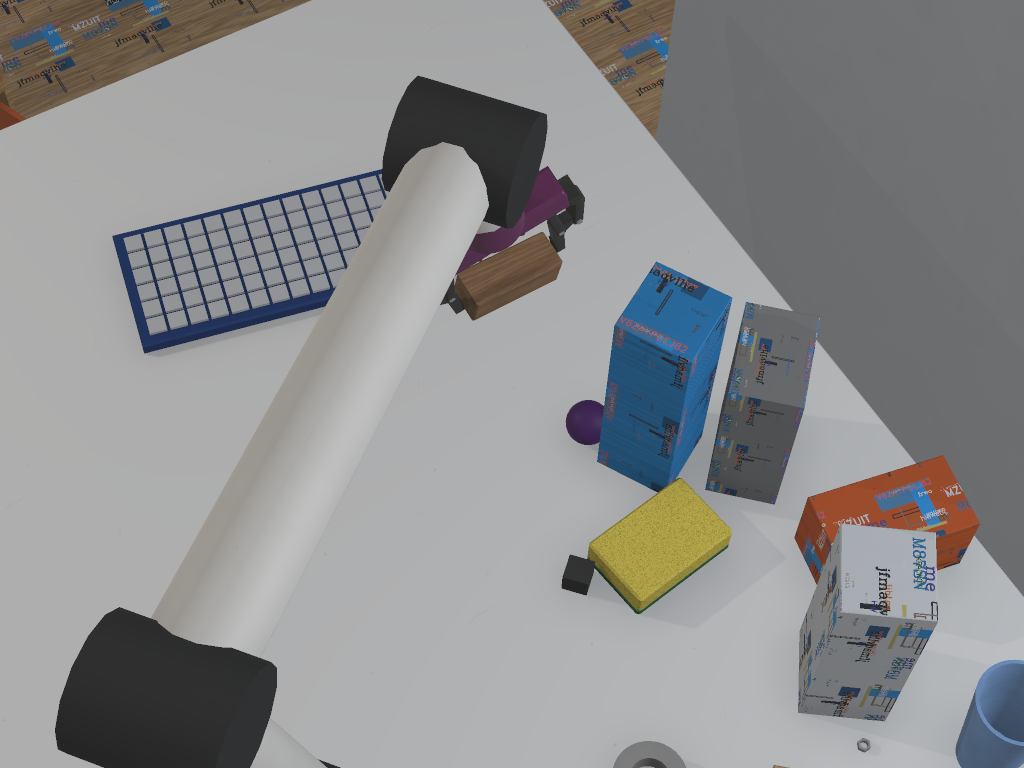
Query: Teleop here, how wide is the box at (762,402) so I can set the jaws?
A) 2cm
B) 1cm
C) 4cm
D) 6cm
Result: D
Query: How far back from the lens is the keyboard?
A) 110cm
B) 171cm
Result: B
